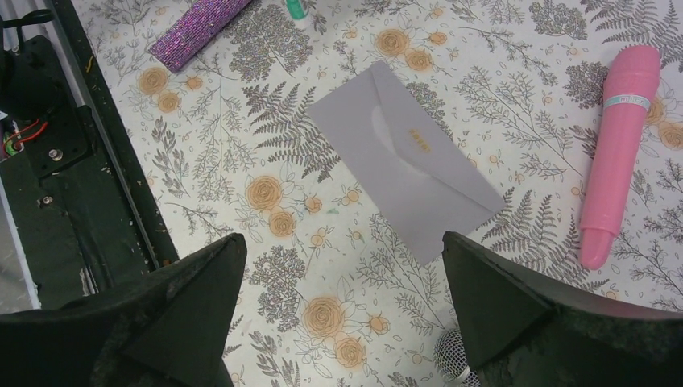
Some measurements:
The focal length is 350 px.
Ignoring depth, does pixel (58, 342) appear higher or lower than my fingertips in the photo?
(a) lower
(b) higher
a
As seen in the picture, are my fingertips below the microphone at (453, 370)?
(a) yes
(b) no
b
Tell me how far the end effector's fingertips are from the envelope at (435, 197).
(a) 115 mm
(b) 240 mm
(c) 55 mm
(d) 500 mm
b
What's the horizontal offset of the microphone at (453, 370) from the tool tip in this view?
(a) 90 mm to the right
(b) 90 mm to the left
a
